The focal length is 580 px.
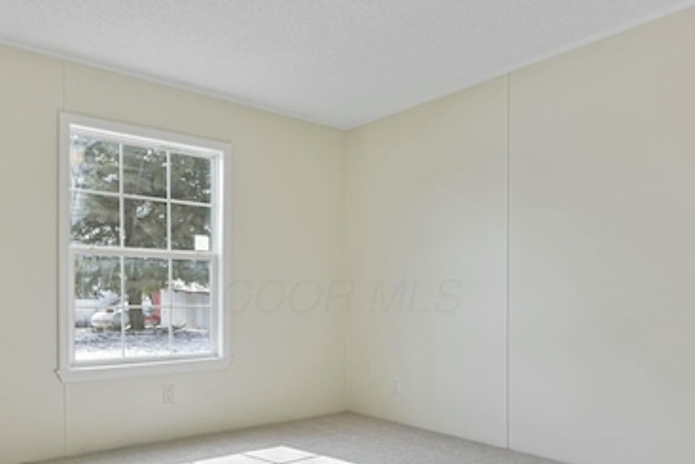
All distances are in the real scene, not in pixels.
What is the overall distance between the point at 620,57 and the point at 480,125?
1025 millimetres

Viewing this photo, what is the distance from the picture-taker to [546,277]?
12.4 ft

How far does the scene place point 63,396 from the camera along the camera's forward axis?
12.1 ft

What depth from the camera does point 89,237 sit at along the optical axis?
13.0 ft

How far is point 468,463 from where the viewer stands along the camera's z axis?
3.59 meters

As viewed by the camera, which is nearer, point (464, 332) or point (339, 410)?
point (464, 332)

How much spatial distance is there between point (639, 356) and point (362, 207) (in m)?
2.64

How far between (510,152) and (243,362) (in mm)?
2570

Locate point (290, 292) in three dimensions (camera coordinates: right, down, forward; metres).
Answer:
(-0.49, 0.53, 4.95)

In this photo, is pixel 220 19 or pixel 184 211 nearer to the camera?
pixel 220 19

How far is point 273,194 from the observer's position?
16.2ft

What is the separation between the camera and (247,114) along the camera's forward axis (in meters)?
4.84

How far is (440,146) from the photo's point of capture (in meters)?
4.59

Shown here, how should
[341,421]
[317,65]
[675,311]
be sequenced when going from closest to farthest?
[675,311] → [317,65] → [341,421]

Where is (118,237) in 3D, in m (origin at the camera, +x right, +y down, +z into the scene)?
(-1.60, 0.05, 4.07)

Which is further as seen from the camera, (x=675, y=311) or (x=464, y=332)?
(x=464, y=332)

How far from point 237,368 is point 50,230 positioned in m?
1.71

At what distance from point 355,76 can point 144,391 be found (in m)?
2.68

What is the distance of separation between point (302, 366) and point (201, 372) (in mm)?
946

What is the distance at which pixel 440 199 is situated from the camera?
4.55 meters

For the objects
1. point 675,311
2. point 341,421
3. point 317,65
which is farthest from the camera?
point 341,421

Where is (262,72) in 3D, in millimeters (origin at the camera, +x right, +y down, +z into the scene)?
(-590, -1079, 4157)

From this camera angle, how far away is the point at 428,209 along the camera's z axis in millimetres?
4632
